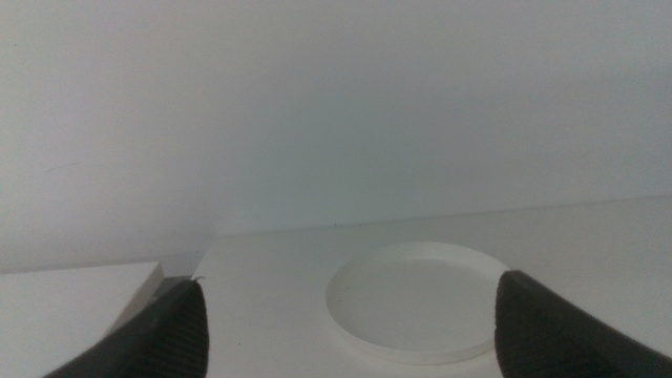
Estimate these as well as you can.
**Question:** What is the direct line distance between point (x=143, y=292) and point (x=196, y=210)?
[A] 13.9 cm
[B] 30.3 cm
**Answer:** [A]

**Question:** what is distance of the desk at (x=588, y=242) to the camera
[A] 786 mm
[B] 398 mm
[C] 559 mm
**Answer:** [C]

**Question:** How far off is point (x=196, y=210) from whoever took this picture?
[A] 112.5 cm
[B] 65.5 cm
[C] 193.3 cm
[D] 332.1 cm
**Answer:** [B]

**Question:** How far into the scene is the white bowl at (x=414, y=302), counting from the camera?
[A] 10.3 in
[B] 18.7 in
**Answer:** [B]

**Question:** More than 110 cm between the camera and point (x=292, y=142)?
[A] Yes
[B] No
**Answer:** [B]

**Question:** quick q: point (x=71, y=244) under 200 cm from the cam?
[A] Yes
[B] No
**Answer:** [A]

